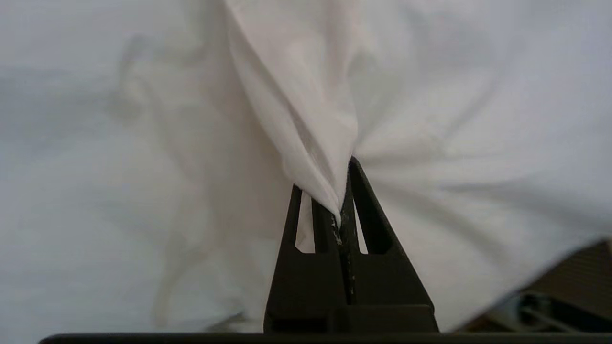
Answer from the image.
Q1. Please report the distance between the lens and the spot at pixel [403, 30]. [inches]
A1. Approx. 7.0 in.

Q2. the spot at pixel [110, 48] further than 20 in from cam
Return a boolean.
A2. False

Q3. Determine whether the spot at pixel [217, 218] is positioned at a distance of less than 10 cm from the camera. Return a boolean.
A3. False

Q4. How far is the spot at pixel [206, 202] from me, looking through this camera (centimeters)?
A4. Approx. 18.4 cm.

